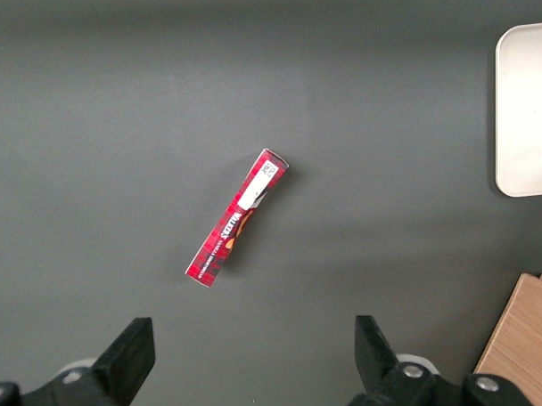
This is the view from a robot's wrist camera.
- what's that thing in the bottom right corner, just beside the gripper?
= it's a flat-looking piece with a light brown wood grain, only partly in view.
- What distance is the surface at (36,93) from the camera at (cm)? Leave out the unit.
= 55.1
- Is the red box at (237,219) nearer to the camera than the surface at (371,322), or the other way round?
= surface at (371,322)
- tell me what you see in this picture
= a slim red patterned box lies on a plain grey surface, with black gripper fingers along the bottom, a white rounded object at the upper right and a wood-grain piece at the lower right.
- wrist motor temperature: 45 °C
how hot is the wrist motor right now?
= 45 °c
